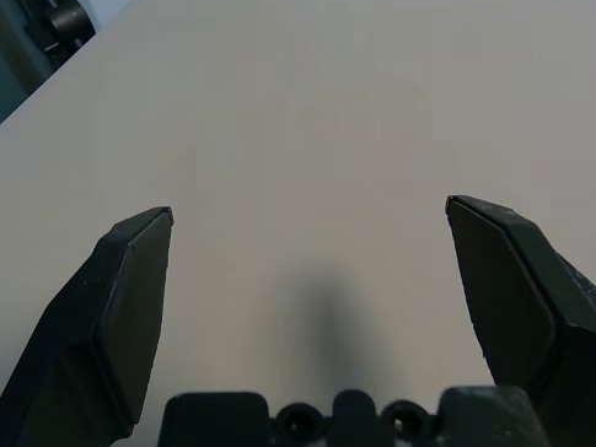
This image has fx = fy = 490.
[request] Give the depth of point (64, 92) relative to the camera. [mm]
[reply] 322 mm
[request] Going by depth from the camera, is point (191, 133) the nearer one relative to point (530, 141)? Answer yes or no.
[reply] No
[request] which one is more distant point (440, 79) or point (428, 349)
[reply] Point (440, 79)
[request] is point (572, 308) further away than 130 mm from cam
Answer yes or no.
[reply] No
